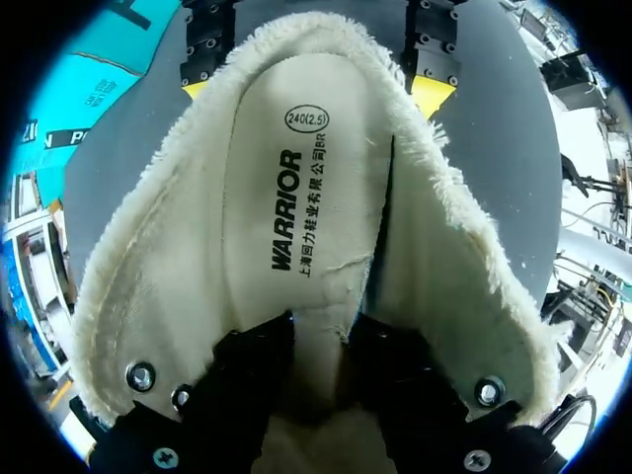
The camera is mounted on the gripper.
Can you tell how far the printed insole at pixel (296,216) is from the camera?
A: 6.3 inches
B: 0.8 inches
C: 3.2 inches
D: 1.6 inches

C

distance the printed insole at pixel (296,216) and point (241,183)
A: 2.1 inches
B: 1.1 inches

B

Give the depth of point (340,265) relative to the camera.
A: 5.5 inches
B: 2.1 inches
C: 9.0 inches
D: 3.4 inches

D

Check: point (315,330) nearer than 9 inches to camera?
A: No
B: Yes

B

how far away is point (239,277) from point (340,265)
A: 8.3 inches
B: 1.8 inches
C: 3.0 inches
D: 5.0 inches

B

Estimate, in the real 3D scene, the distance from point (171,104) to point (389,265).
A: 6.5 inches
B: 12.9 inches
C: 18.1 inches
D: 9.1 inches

A

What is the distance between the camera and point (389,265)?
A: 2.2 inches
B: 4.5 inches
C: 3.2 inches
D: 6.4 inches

C

